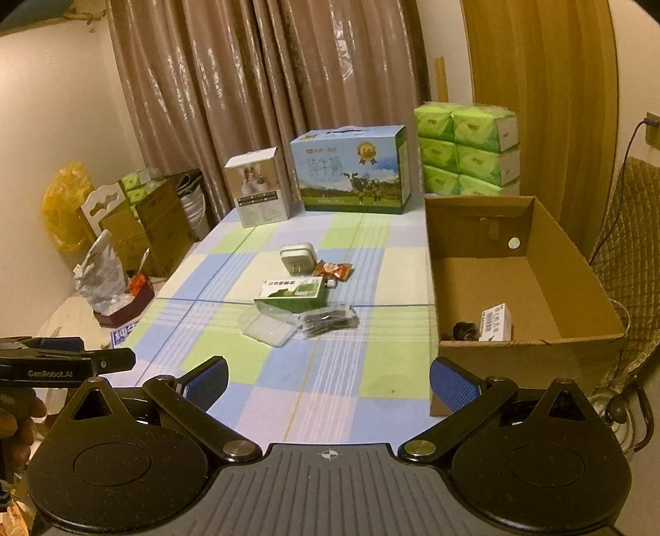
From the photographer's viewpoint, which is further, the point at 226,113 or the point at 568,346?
the point at 226,113

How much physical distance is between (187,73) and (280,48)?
56.4 cm

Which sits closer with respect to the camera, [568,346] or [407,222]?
[568,346]

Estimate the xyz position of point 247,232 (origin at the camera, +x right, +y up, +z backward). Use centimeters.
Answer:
(-21.4, 14.1, -79.4)

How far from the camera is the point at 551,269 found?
15.75 inches

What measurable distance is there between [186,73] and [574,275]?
6.244ft

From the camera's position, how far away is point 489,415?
0.067 meters

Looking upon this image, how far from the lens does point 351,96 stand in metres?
1.315

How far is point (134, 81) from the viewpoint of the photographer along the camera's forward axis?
138.2 centimetres

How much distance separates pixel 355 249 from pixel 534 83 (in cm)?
65.8

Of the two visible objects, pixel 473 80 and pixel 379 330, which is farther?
pixel 473 80

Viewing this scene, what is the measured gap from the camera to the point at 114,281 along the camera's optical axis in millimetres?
1108

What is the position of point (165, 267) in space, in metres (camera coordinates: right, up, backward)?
(-0.765, 0.086, -1.313)

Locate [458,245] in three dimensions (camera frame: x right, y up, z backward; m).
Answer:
(0.241, 0.074, -0.535)

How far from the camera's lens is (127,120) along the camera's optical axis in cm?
155.7

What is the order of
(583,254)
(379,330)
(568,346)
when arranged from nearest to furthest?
(568,346) < (379,330) < (583,254)

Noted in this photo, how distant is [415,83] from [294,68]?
2.007 feet

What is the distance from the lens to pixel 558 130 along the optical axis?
0.592 meters

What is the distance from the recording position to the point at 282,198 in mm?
771

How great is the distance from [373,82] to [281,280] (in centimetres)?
128.6

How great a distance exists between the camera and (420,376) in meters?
0.377

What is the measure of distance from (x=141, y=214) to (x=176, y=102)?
32.85 inches

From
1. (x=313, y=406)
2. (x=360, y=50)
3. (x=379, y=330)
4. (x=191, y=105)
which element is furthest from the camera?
(x=191, y=105)
